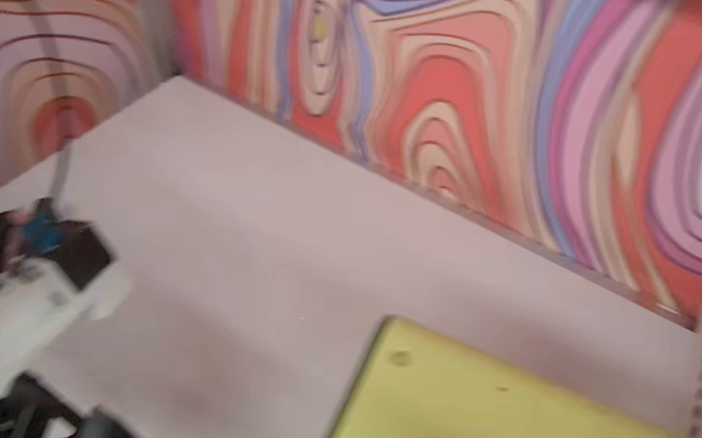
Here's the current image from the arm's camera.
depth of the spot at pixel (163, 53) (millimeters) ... 820
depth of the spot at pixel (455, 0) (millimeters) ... 562
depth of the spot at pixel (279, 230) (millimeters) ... 610
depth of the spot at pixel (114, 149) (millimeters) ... 690
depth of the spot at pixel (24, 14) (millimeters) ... 640
